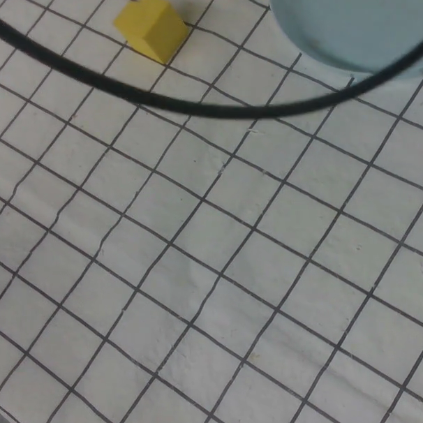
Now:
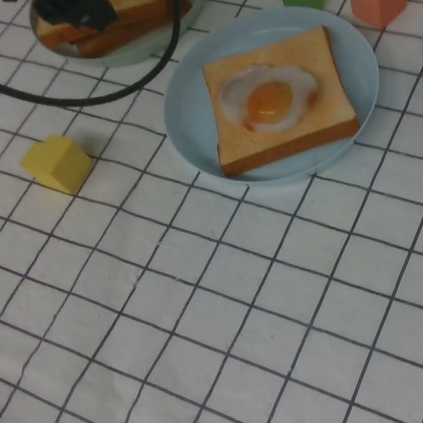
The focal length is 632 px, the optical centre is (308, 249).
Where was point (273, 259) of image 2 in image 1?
[370, 163]
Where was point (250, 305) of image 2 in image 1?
[339, 211]
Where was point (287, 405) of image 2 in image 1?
[366, 323]
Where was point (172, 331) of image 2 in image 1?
[254, 227]
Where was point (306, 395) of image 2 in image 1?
[387, 316]
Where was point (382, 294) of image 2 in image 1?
out of view
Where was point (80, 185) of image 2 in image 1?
[173, 55]
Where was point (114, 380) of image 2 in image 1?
[191, 267]
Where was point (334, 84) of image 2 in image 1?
out of view
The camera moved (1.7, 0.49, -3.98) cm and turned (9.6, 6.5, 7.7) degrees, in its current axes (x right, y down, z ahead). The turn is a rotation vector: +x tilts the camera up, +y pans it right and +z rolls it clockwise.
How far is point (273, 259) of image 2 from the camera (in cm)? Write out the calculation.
Match in image 1: (370, 163)
Lens distortion: small
With the camera's turn undone = (370, 163) rotated by (-9.6, -6.5, -7.7) degrees = (293, 267)
Parallax in x = 293 - 273 = 20 px
Pixels from centre = 293 - 308 = -15 px
Depth = (focal length * move right - pixels from centre * move ahead) / parallax = (632 * 1.7 - (-15) * (-3.98)) / 20 = (1074.4 - 59.7) / 20 = 1014.7 / 20 = 50.7 cm
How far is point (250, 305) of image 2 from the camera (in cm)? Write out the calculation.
Match in image 1: (339, 211)
Lens distortion: small
With the camera's turn undone = (339, 211) rotated by (-9.6, -6.5, -7.7) degrees = (269, 318)
Parallax in x = 269 - 250 = 19 px
Pixels from centre = 269 - 308 = -39 px
Depth = (focal length * move right - pixels from centre * move ahead) / parallax = (632 * 1.7 - (-39) * (-3.98)) / 19 = (1074.4 - 155.22) / 19 = 919.18 / 19 = 48.4 cm
